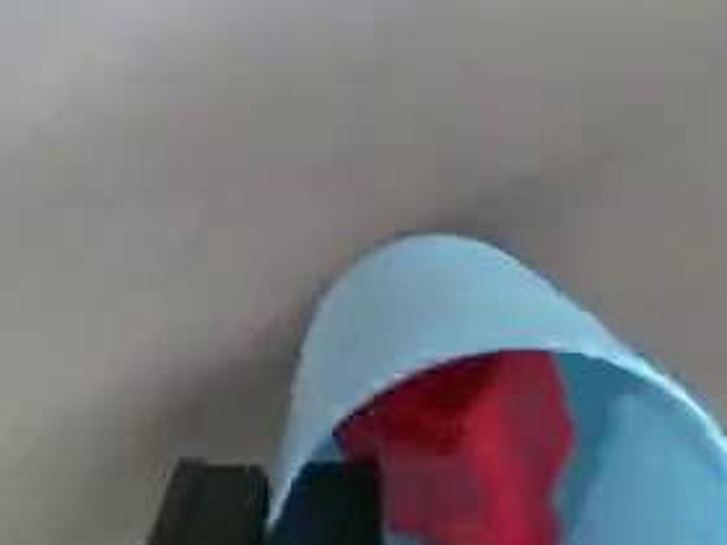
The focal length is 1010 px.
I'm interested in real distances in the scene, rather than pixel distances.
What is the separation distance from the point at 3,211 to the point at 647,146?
145mm

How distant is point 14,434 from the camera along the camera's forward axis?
9.10 inches

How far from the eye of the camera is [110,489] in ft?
0.78

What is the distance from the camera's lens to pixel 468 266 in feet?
0.63

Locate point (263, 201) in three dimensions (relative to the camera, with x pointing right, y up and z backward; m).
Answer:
(-0.022, 0.016, -0.223)

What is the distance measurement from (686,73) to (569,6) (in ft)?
0.10

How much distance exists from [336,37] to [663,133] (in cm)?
7.7

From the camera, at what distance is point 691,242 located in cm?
23.4

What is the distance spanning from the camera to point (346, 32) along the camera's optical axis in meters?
0.22

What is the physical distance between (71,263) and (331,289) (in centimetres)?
5.8

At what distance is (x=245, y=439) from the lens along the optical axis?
0.774ft

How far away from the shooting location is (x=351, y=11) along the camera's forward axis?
21.5cm

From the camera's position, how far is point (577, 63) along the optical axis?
222mm

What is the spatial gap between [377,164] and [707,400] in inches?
3.84

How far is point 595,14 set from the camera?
0.721 feet

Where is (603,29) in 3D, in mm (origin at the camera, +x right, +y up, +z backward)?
(53, 54, -221)

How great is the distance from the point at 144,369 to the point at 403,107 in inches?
3.29

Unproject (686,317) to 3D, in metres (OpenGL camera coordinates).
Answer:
(0.076, -0.010, -0.238)
